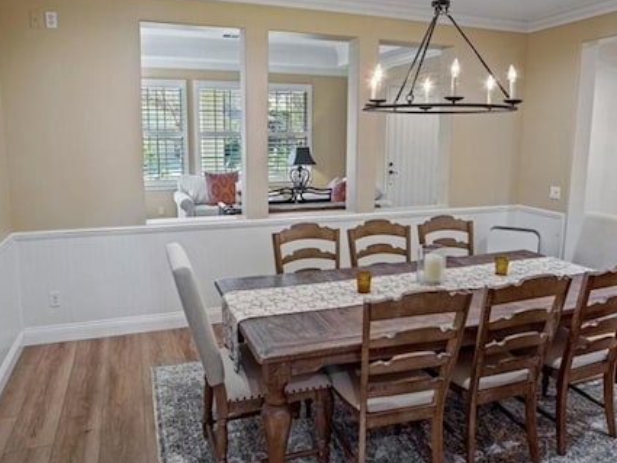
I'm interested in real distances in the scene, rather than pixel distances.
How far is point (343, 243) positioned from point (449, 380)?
246 cm

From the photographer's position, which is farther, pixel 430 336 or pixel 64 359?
pixel 64 359

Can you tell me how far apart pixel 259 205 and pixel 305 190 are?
3.19 metres

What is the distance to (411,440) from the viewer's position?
2550mm

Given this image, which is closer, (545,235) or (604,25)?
(604,25)

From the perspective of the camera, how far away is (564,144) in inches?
174

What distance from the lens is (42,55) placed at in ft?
11.2

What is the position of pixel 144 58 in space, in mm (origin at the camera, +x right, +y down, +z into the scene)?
(-2482, -2624, 7535)

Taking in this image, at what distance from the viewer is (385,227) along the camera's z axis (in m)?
3.39

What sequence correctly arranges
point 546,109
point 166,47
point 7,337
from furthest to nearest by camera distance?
point 166,47, point 546,109, point 7,337

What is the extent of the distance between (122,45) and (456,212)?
126 inches

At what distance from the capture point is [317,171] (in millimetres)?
8851

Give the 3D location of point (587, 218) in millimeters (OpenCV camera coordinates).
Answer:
(1929, -93, 3446)

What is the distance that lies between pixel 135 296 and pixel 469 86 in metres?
3.47

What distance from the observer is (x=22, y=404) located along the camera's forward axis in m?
2.92

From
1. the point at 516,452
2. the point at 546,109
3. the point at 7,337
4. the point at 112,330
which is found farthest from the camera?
the point at 546,109

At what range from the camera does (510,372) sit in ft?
7.32

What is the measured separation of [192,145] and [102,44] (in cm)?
458

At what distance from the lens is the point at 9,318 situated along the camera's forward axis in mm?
3336

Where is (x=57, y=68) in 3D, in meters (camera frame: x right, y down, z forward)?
(-1.74, -1.13, 3.46)

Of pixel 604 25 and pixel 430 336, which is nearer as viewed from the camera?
pixel 430 336

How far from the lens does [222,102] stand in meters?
8.16

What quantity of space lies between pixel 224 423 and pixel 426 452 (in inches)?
39.4
